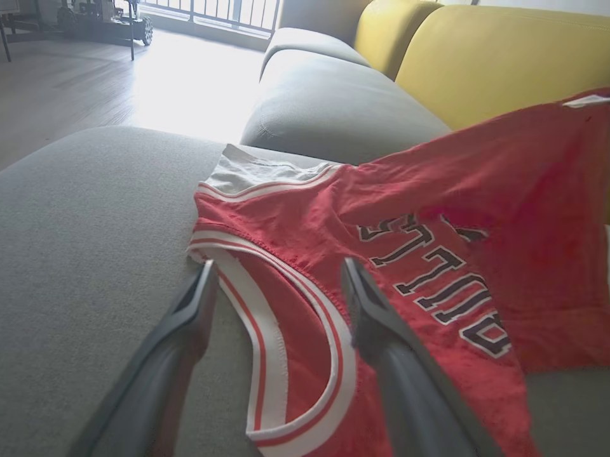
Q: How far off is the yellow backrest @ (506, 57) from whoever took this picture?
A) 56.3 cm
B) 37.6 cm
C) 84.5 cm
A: C)
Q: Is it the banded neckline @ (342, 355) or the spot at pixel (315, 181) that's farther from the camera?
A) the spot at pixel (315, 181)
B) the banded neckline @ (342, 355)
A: A)
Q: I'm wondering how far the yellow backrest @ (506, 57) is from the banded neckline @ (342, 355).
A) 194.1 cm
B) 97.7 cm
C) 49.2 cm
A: B)
